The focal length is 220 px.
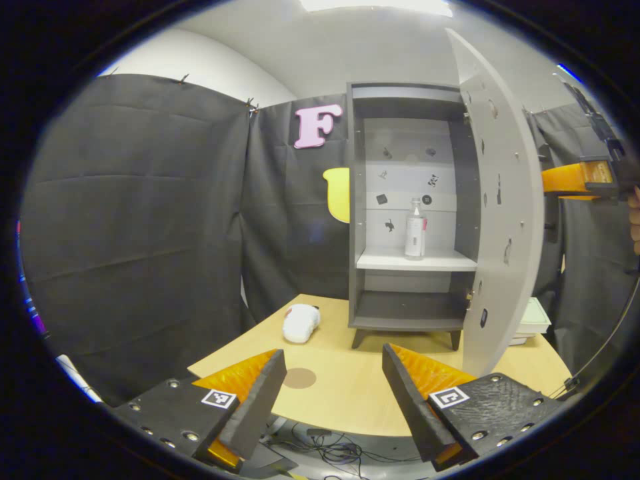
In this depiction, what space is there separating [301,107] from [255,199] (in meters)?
0.70

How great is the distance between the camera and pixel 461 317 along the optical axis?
1.810 feet

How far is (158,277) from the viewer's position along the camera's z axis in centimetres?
75.6

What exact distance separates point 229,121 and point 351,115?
95.6cm

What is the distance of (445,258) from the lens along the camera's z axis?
1.925ft

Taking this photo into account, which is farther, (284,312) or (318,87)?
(318,87)

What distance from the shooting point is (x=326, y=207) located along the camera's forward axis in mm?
1027

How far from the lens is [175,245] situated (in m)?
0.84

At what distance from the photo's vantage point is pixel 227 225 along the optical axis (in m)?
1.09

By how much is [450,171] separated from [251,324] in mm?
1419

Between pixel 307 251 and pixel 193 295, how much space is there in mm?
648

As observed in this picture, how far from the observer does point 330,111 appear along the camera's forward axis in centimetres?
99.5

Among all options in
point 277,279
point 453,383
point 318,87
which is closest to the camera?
point 453,383

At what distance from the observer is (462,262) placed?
0.53 meters

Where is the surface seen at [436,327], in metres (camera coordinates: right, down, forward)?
(0.349, 0.304, 0.527)

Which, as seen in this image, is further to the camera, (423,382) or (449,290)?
(449,290)

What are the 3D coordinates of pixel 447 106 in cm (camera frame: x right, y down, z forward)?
(41.2, -51.1, 47.7)

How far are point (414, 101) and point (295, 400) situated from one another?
3.421ft

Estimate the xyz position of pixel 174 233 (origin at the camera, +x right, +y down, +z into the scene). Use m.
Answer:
(-0.690, -0.036, 0.838)

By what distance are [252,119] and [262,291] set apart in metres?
1.25

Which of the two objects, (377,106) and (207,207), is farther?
(207,207)

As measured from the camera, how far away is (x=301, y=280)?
1109mm

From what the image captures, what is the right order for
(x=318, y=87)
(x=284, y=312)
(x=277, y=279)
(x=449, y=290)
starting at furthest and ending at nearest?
(x=318, y=87) > (x=277, y=279) > (x=284, y=312) > (x=449, y=290)
